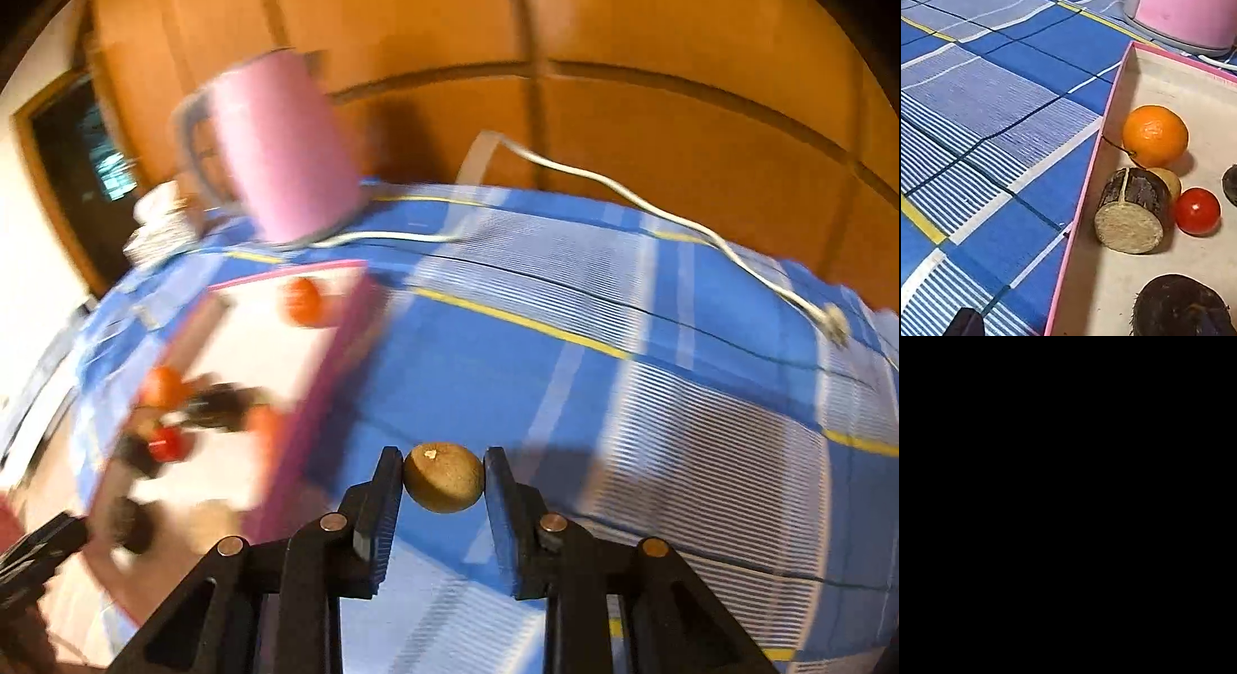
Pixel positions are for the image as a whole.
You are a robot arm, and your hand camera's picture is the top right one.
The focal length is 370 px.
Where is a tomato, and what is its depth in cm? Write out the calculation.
Pixel: (1198, 210)
Opposite edges: (1197, 187), (1197, 237)
Apparent size = 237 - 187 = 50 px
True size ~ 2.8 cm
Depth = focal length * true size / apparent size = 370 * 2.8 / 50 = 20.7 cm
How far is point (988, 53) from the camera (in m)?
0.306
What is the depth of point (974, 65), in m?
0.289
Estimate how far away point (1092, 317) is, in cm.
16.4
